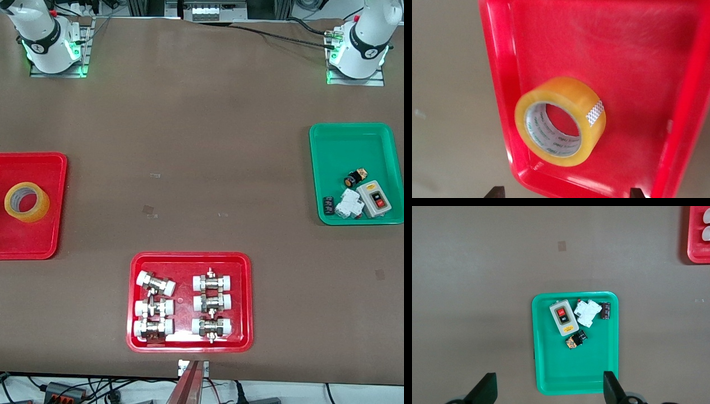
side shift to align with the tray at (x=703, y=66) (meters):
0.12 to the right
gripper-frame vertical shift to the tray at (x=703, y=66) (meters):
0.10 up
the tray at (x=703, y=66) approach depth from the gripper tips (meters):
0.04
